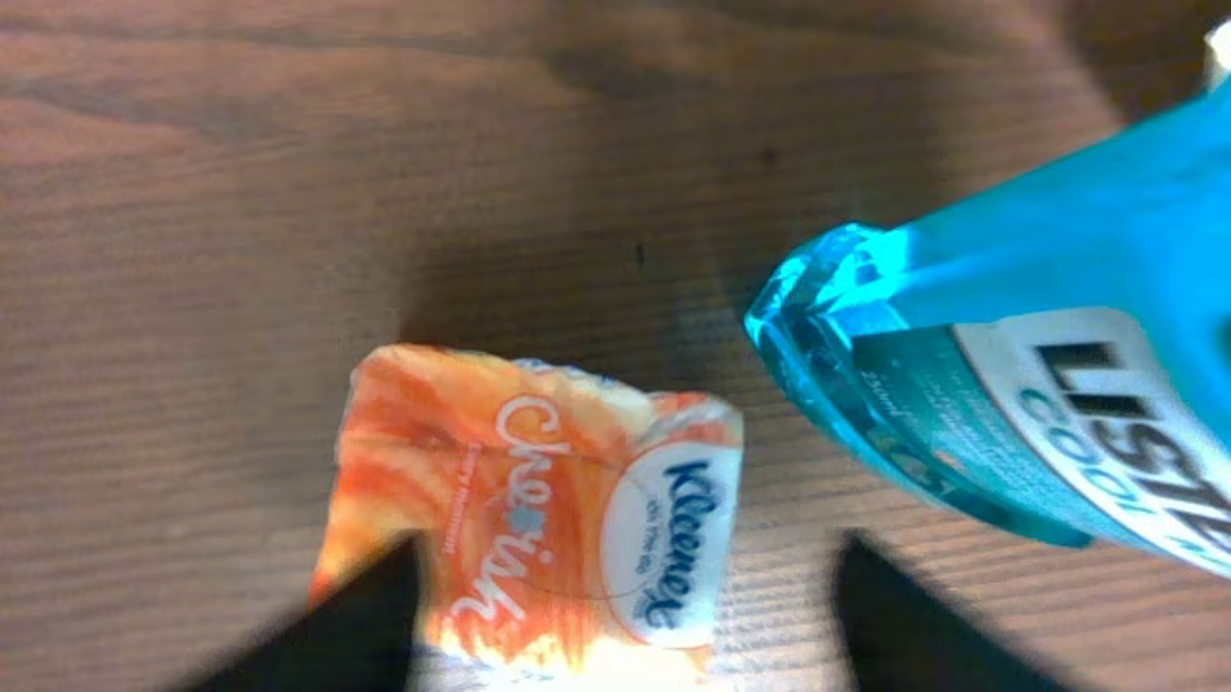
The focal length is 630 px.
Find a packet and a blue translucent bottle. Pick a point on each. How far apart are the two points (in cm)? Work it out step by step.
Packet: pixel (562, 473), depth ≈ 10.7 cm
Blue translucent bottle: pixel (1053, 337), depth ≈ 6.3 cm
Offset in the image plane ≈ 5.9 cm
Depth offset = 10.7 − 6.3 = 4.4 cm
Total distance = √(offset in the image plane² + depth offset²) = √(5.9² + 4.4²) = 7.4 cm
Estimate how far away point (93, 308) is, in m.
0.133
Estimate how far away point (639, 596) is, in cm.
10.4
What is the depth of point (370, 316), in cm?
13.8
